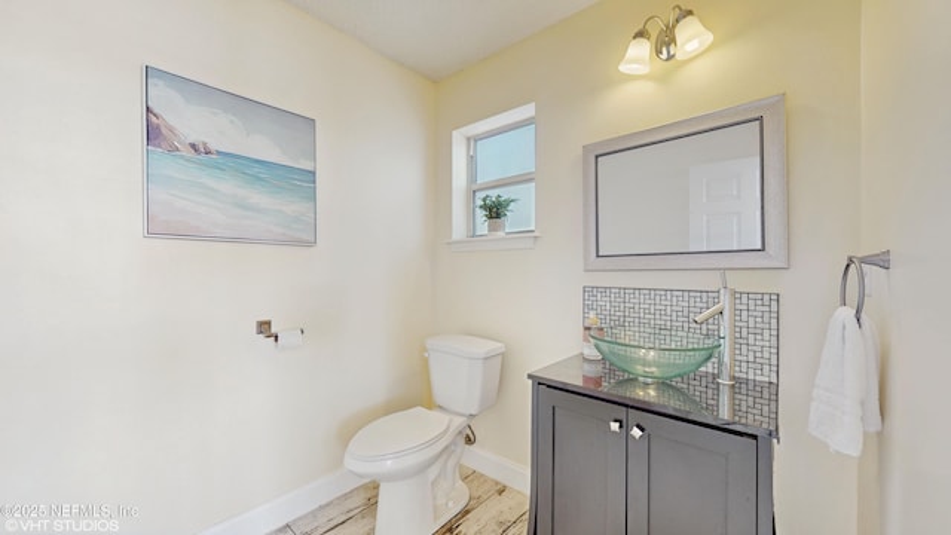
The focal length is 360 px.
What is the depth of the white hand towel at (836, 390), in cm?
86.9
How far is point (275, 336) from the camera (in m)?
1.618
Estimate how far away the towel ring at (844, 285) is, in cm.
88.1
